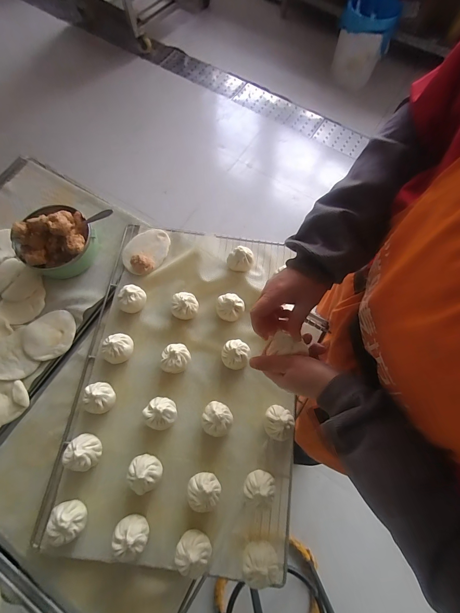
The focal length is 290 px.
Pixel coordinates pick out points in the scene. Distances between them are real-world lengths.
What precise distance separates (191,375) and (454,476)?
39.5cm

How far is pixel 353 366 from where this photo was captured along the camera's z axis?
0.407 meters

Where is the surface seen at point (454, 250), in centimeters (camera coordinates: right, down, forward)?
(15.2, -3.8, 19.8)

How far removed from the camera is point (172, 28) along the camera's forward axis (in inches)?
80.88

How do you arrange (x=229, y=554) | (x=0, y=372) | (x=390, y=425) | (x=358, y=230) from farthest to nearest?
(x=0, y=372) → (x=229, y=554) → (x=358, y=230) → (x=390, y=425)

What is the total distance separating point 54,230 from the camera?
543 millimetres

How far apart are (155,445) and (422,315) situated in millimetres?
453

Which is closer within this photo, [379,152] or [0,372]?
[379,152]

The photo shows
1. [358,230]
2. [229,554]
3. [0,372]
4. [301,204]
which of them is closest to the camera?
[358,230]

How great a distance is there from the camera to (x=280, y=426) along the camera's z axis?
0.483 metres

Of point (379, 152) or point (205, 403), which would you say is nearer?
point (379, 152)

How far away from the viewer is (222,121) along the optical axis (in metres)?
1.845

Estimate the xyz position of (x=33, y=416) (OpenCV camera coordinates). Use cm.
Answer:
(-35.0, 19.5, 52.0)

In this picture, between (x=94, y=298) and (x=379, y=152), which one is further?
(x=94, y=298)

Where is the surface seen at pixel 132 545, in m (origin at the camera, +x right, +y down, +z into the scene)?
(-0.140, 0.344, 0.421)

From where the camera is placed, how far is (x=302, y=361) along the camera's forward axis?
1.220ft

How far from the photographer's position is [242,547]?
443mm

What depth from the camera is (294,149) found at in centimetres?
178.8

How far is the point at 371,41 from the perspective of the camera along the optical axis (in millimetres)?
1561

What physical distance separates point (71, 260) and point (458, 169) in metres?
0.595

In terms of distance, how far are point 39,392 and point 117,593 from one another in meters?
0.341

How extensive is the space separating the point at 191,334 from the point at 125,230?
0.286 metres

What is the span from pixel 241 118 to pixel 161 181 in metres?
0.687
